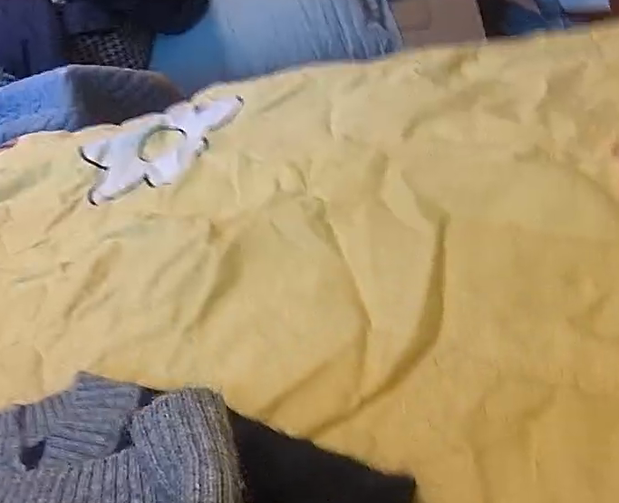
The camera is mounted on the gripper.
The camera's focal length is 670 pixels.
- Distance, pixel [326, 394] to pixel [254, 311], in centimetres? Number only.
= 5.4
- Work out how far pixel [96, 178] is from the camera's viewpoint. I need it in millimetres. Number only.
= 391
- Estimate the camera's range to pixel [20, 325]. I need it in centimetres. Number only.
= 28.6
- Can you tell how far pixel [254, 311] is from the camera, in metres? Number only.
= 0.248
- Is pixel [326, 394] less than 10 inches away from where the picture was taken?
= yes
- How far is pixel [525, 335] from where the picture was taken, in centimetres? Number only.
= 20.2
